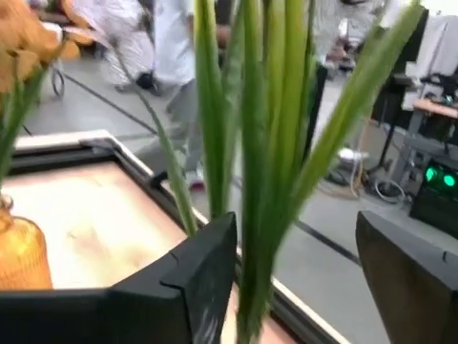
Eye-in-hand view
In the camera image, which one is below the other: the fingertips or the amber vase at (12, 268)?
The amber vase at (12, 268).
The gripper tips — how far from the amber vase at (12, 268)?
Approximately 24.8 centimeters.
